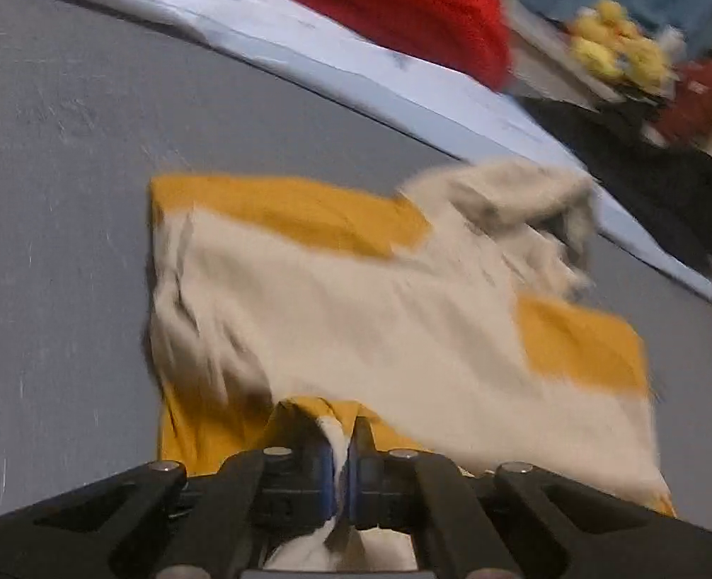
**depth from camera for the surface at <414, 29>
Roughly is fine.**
~0.83 m

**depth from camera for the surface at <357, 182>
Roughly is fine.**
~0.61 m

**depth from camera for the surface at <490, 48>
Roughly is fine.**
~0.87 m

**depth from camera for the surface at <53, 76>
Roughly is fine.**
~0.47 m

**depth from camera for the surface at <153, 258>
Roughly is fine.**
~0.41 m

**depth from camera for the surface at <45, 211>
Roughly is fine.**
~0.38 m

